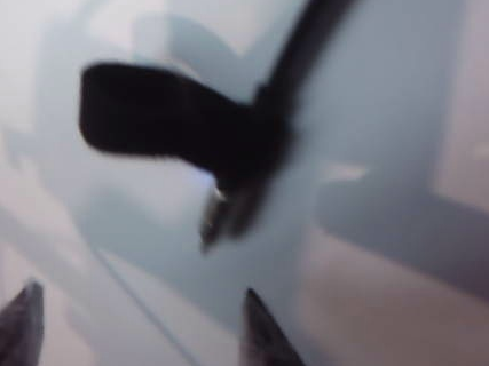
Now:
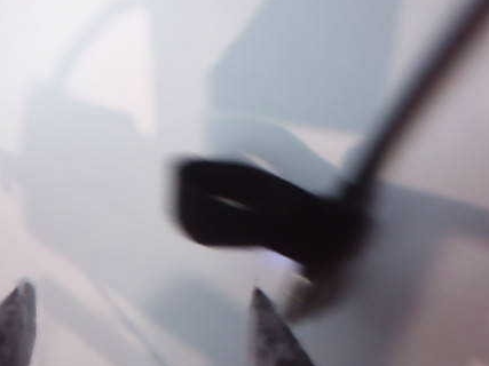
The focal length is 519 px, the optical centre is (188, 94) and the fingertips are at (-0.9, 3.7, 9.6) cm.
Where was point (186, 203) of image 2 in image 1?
[85, 109]
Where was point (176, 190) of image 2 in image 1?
[80, 96]
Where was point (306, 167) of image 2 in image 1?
[233, 74]
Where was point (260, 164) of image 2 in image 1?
[186, 71]
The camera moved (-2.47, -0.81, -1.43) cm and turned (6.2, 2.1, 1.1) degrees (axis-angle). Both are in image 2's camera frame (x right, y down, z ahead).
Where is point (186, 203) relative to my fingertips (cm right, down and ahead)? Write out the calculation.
Match in image 1: (85, 109)
Lens distortion: small
With the camera's turn undone = (85, 109) rotated by (-6.2, -2.1, -1.1) degrees = (65, 168)
Shift in x = 65 - 186 = -121 px
Pixels from centre = 65 - 188 = -123 px
Depth = (focal length * move right - pixels from centre * move ahead) / shift = (519 * (-2.47) - (-123) * (-1.43)) / (-121) = (-1281.93 - 175.89) / (-121) = -1457.82 / (-121) = 12.0 cm
Right of the camera = (x - centre x) * depth / focal length = (186 - 188) * 12.0 / 519 = 0.0 cm
Down from the camera = (y - centre y) * depth / focal length = (203 - 94) * 12.0 / 519 = 2.5 cm
From the fingertips = (right, down, depth) - fingertips = (0.0, 2.5, 12.0) - (-0.9, 3.7, 9.6) = (0.9, -1.2, 2.4) cm
If I closed now, would that point be between the fingertips? no
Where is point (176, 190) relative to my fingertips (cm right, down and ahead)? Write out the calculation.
Match in image 1: (80, 96)
Lens distortion: small
With the camera's turn undone = (80, 96) rotated by (-6.2, -2.1, -1.1) degrees = (60, 155)
Shift in x = 60 - 176 = -116 px
Pixels from centre = 60 - 188 = -128 px
Depth = (focal length * move right - pixels from centre * move ahead) / shift = (519 * (-2.47) - (-128) * (-1.43)) / (-116) = (-1281.93 - 183.04) / (-116) = -1464.97 / (-116) = 12.6 cm
Right of the camera = (x - centre x) * depth / focal length = (176 - 188) * 12.6 / 519 = -0.3 cm
Down from the camera = (y - centre y) * depth / focal length = (190 - 94) * 12.6 / 519 = 2.3 cm
From the fingertips = (right, down, depth) - fingertips = (-0.3, 2.3, 12.6) - (-0.9, 3.7, 9.6) = (0.6, -1.4, 3.0) cm
If I closed now, would that point be between the fingertips? no
